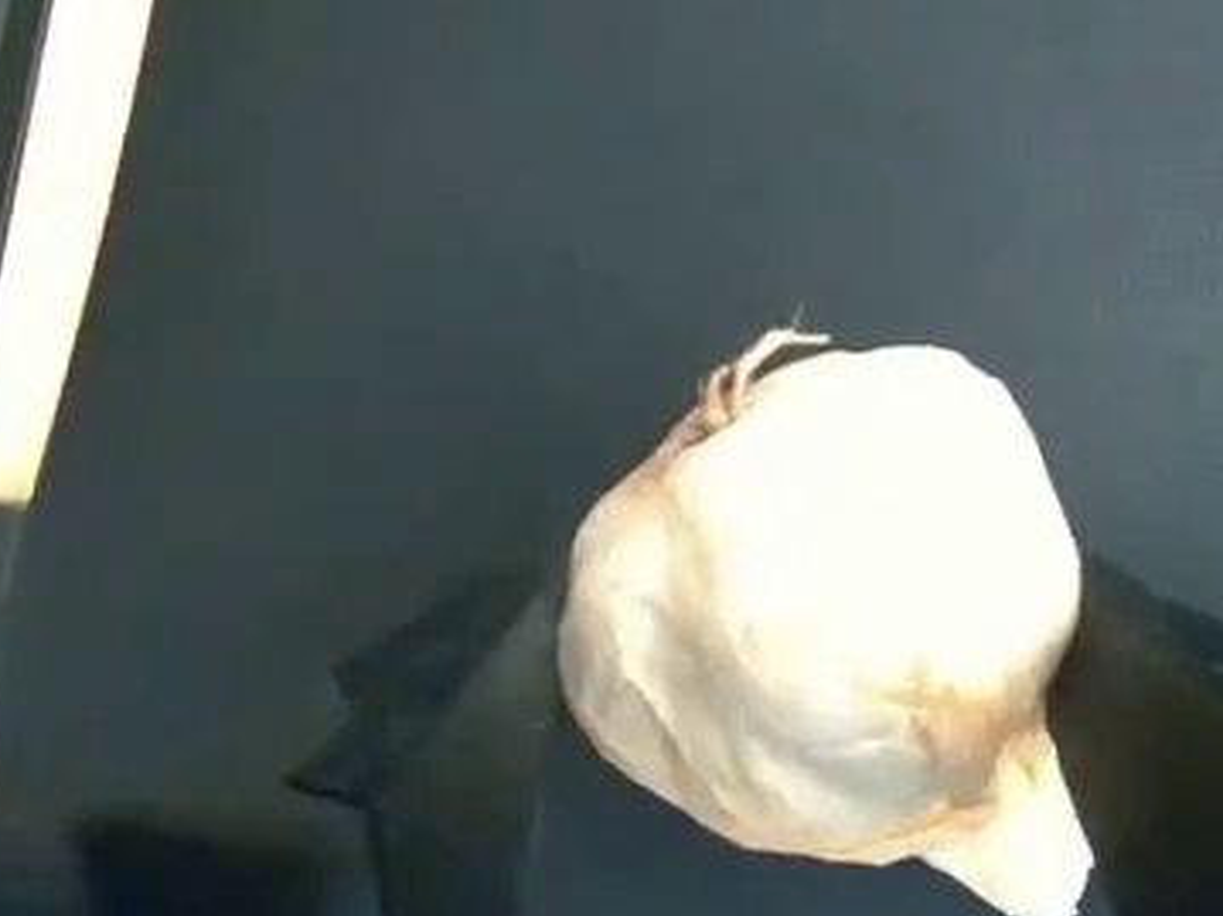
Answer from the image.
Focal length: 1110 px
How wide does the hand have to open to take the white garlic bulb? Measure in inches.
~1.6 inches

distance camera the white garlic bulb
Measure in inches.
~3.4 inches

